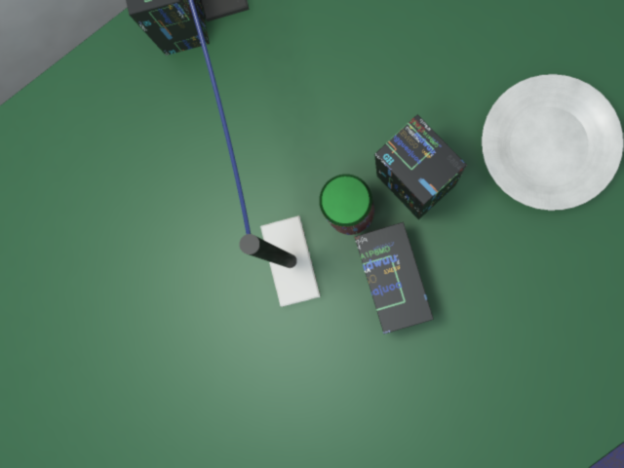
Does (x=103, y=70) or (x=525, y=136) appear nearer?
(x=525, y=136)

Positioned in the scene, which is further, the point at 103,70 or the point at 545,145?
the point at 103,70

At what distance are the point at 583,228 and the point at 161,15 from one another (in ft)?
2.04

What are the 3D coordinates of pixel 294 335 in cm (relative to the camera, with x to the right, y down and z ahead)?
(-2.3, 14.0, 107.4)

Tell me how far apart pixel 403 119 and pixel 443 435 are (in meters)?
0.43

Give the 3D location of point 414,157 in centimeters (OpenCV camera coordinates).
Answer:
(12.0, -9.0, 91.4)

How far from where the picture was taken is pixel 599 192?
1.03 metres

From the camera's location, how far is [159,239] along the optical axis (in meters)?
1.10

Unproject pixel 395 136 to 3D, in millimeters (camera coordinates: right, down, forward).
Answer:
(98, -114, 918)

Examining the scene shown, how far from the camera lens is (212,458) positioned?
42.15 inches

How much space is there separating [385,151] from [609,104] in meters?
0.34

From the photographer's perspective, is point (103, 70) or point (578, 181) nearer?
point (578, 181)

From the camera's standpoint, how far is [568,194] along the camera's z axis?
104.0cm

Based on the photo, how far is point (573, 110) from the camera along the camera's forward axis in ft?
3.47

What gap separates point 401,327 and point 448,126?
0.956 feet

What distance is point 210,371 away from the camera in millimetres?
1081

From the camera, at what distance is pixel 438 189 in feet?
2.98

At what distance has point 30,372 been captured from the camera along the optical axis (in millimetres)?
1107

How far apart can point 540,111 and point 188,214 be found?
50.7cm

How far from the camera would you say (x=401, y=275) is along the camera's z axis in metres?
0.99

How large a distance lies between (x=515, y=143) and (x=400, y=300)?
275 mm
